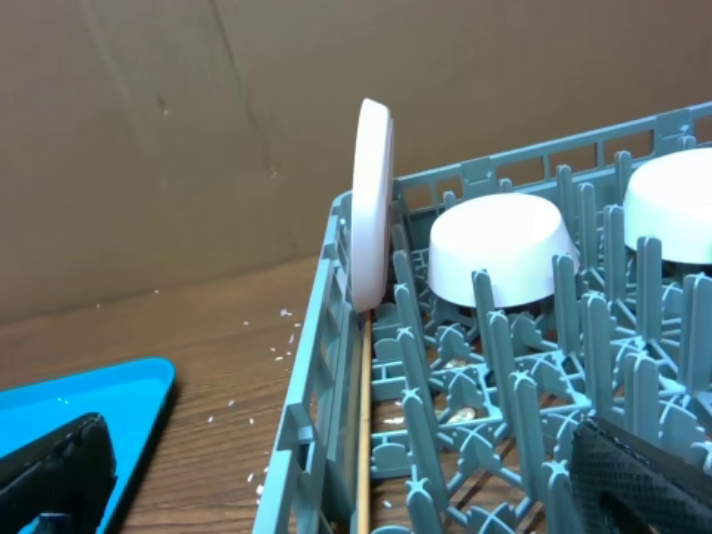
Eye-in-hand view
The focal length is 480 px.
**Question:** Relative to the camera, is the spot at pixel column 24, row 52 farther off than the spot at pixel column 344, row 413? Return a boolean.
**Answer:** True

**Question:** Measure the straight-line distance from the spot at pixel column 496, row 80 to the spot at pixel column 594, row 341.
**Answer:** ~35.4 cm.

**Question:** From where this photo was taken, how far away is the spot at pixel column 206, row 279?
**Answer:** ~67.2 cm.

